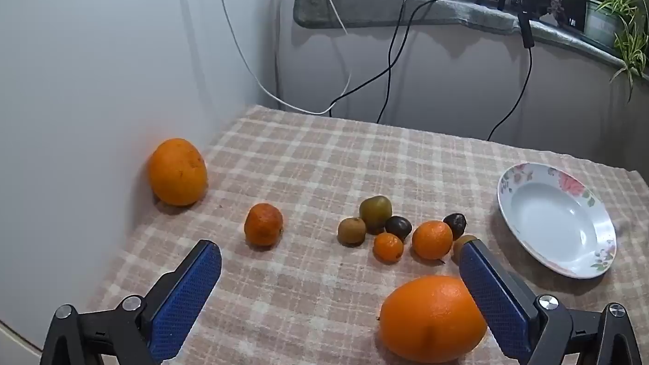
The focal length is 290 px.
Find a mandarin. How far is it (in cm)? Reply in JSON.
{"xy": [263, 224], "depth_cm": 23.6}
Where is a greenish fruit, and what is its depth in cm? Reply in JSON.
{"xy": [374, 212], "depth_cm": 26.5}
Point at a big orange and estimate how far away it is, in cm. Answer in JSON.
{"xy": [432, 320], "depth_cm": 14.3}
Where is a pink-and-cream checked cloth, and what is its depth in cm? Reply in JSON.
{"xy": [299, 315], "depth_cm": 19.7}
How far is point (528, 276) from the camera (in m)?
0.22
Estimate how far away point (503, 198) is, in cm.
27.1
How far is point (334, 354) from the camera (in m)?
0.17
